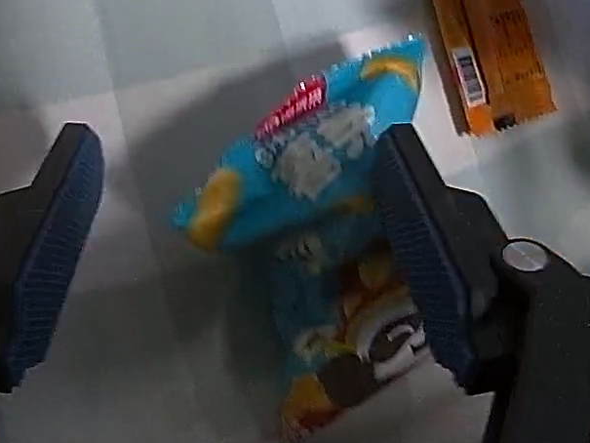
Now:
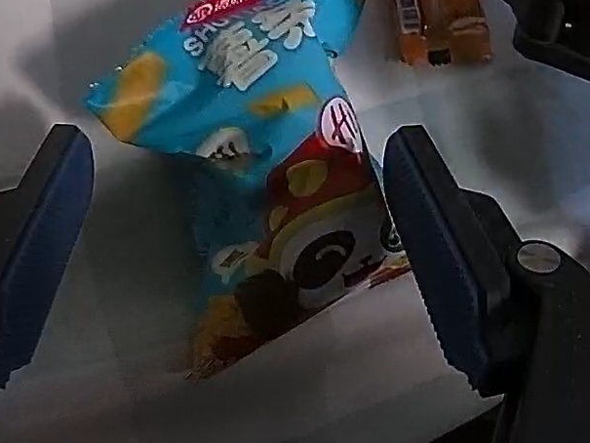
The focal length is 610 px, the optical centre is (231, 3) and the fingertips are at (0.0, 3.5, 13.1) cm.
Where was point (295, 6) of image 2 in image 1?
[356, 113]
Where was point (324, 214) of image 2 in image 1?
[394, 300]
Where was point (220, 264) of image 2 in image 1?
[302, 348]
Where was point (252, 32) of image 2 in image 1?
[317, 143]
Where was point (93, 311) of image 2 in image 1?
[191, 399]
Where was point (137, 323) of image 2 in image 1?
[232, 407]
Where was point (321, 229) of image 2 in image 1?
[392, 315]
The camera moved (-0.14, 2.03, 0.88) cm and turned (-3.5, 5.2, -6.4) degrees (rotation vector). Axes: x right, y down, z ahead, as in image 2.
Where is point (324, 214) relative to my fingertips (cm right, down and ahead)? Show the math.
In image 1: (394, 300)
Lens distortion: too large to triangulate
Estimated depth: about 11.7 cm
Right of the camera: about 1.9 cm
Down from the camera: about 4.3 cm
From the fingertips = (right, down, depth) - fingertips = (1.9, 4.3, 11.7) - (0.0, 3.5, 13.1) = (1.9, 0.8, -1.4) cm
Would the fingertips close on that exact spot? yes
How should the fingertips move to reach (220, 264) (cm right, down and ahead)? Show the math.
In image 1: (302, 348)
Lens distortion: too large to triangulate
Estimated depth: about 12.6 cm
Right of the camera: about -0.2 cm
Down from the camera: about 5.8 cm
From the fingertips = (right, down, depth) - fingertips = (-0.2, 5.8, 12.6) - (0.0, 3.5, 13.1) = (-0.2, 2.3, -0.5) cm
Would the fingertips close on that exact spot? no
